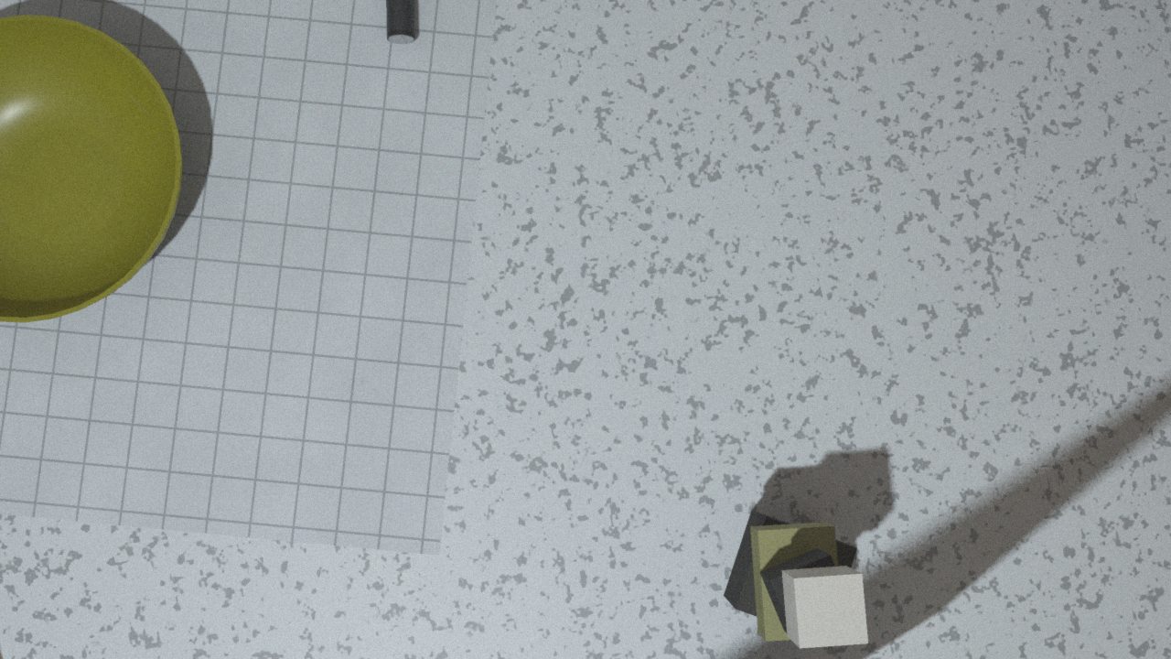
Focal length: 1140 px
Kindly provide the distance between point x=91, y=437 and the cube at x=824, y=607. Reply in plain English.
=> A straight line from point x=91, y=437 to the cube at x=824, y=607 would be 46.5cm long.
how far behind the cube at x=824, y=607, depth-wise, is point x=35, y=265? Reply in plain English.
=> Relative to the cube at x=824, y=607, point x=35, y=265 is further back by 16.0cm.
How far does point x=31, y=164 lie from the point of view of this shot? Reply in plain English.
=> The camera is separated from point x=31, y=164 by 73.5cm.
